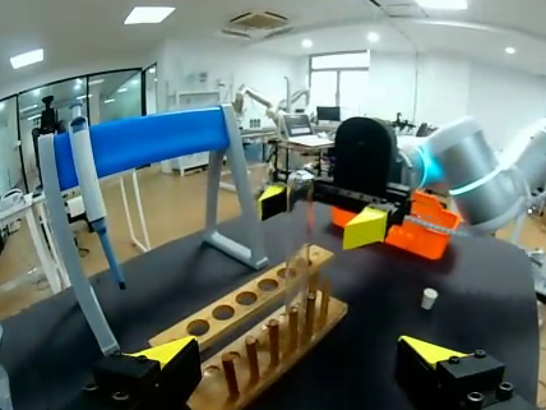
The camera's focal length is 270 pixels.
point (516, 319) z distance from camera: 0.276 metres
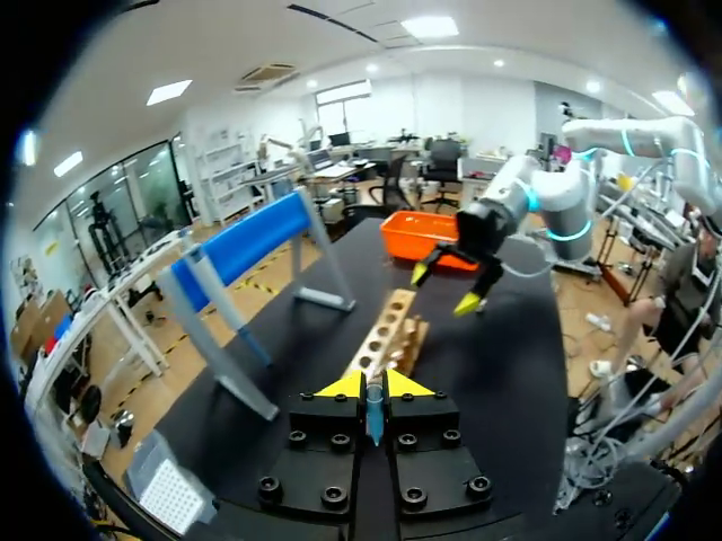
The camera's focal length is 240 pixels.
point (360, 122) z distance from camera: 4.907 metres
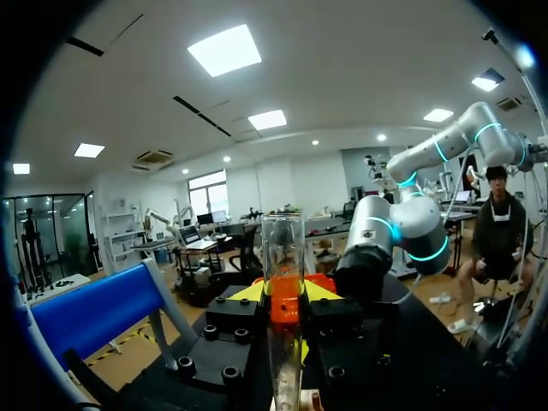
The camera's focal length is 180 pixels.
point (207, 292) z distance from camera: 2.239 metres
